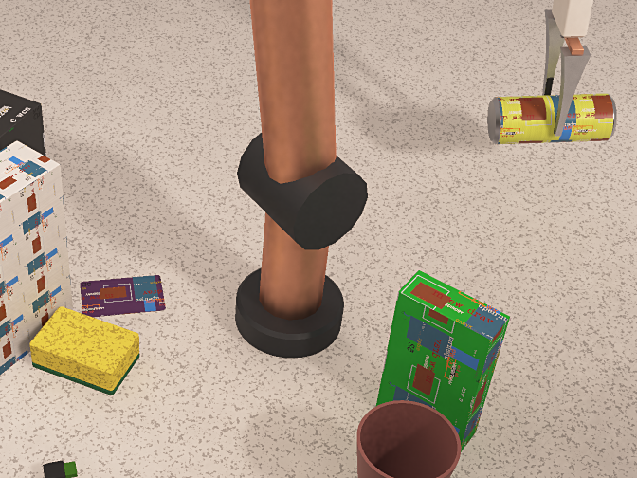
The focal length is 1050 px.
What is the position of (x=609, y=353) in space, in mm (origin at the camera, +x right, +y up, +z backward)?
(305, -120, -1116)

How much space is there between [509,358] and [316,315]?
0.207m

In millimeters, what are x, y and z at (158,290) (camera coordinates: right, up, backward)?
(-171, -55, -1123)

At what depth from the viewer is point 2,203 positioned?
0.908m

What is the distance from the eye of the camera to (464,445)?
999 mm

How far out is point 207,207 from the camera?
4.055 ft

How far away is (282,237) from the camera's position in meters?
0.993

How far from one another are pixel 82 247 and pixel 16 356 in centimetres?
17.8

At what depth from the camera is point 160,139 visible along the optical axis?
1.327m

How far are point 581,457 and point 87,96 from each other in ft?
2.555

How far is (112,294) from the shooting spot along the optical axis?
3.650ft

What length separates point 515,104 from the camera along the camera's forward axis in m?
1.167

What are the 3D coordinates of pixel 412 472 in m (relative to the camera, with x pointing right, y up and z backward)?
(0.084, -0.209, -0.947)

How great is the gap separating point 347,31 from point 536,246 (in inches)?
19.91

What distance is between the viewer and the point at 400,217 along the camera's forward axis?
1.254m

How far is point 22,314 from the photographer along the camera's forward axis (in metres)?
1.003
